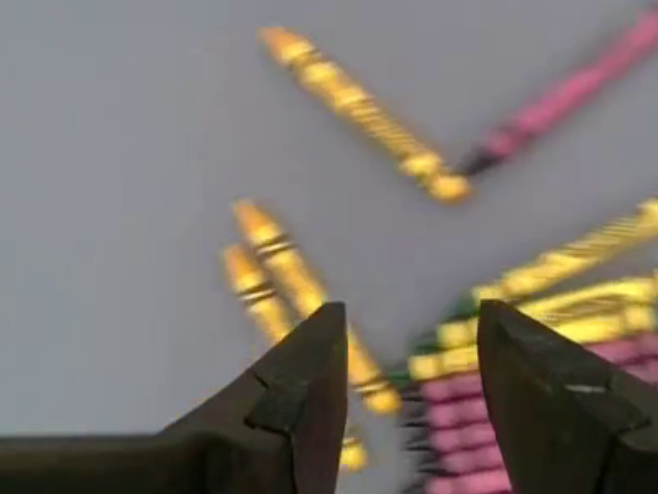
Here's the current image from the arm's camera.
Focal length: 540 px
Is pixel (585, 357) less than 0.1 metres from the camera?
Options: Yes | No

Yes

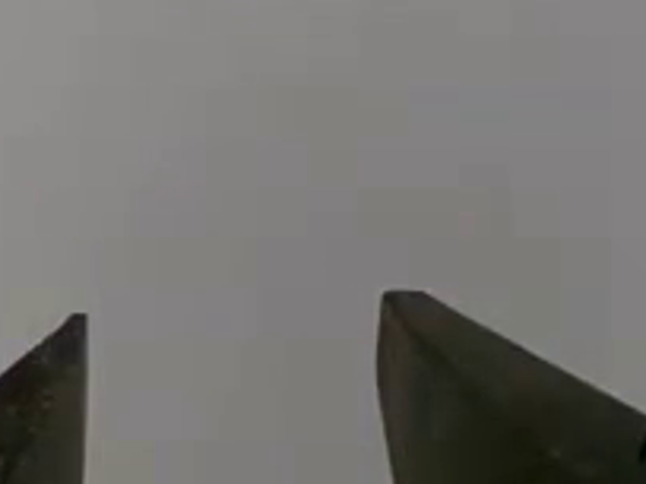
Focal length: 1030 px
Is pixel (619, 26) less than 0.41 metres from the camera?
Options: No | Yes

Yes

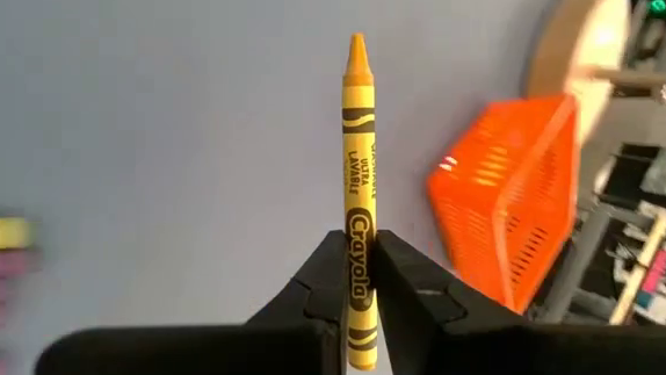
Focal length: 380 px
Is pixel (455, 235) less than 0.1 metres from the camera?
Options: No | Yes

No

